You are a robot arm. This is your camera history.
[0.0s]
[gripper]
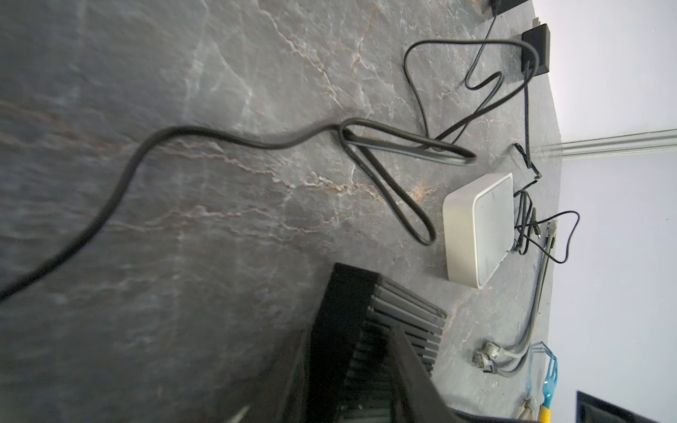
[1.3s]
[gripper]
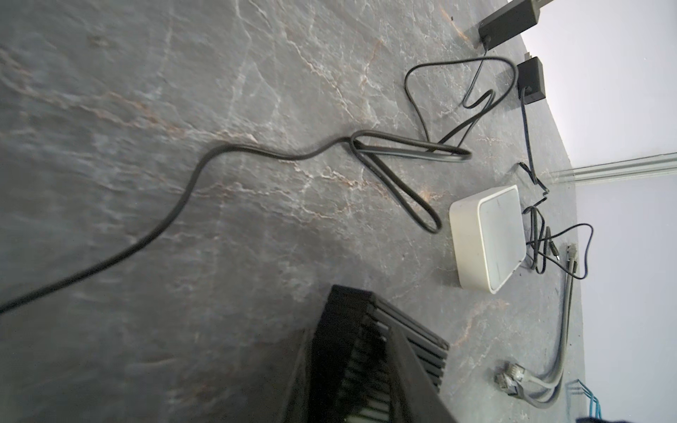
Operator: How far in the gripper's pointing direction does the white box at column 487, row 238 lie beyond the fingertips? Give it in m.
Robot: ~0.091 m
